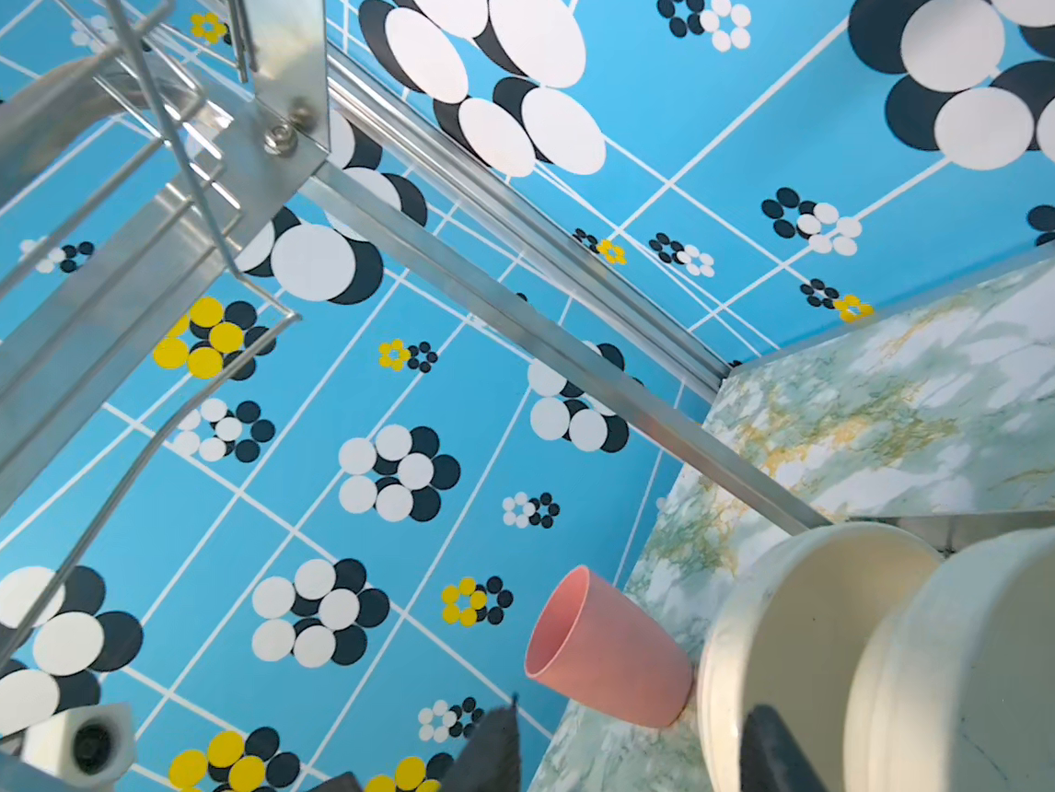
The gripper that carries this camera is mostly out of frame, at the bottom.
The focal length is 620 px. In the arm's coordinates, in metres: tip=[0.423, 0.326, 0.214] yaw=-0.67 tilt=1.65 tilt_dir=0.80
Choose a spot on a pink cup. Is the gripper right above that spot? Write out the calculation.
Pink cup: at (605, 652)
Spot straight below the gripper: below the picture
Offset right in the picture ≈ -0.171 m
Offset up in the picture ≈ 0.268 m
Picture right, in the arm's axes = (cos(yaw), sin(yaw)) = (cos(-0.67), sin(-0.67)) = (0.784, -0.621)
Picture up, in the arm's axes = (-sin(yaw), cos(yaw)) = (0.621, 0.784)
Move = offset right × picture right + offset up × picture up = -0.171 × (0.784, -0.621) + 0.268 × (0.621, 0.784) = (0.032, 0.316) m
New position = tip + move = (0.423, 0.326) + (0.032, 0.316) = (0.455, 0.642) m
Distance to move = √(0.032² + 0.316²) = 0.318 m
Lined up (within 0.02 m)? 0.318 ≥ 0.02, so no
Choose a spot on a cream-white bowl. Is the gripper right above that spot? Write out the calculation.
Cream-white bowl: at (801, 614)
Spot straight below the gripper: below the picture
Offset right in the picture ≈ -0.001 m
Offset up in the picture ≈ 0.091 m
Picture right, in the arm's axes = (cos(yaw), sin(yaw)) = (cos(-0.67), sin(-0.67)) = (0.784, -0.621)
Picture up, in the arm's axes = (-sin(yaw), cos(yaw)) = (0.621, 0.784)
Move = offset right × picture right + offset up × picture up = -0.001 × (0.784, -0.621) + 0.091 × (0.621, 0.784) = (0.056, 0.072) m
New position = tip + move = (0.423, 0.326) + (0.056, 0.072) = (0.479, 0.398) m
Distance to move = √(0.056² + 0.072²) = 0.091 m
Lined up (within 0.02 m)? 0.091 ≥ 0.02, so no
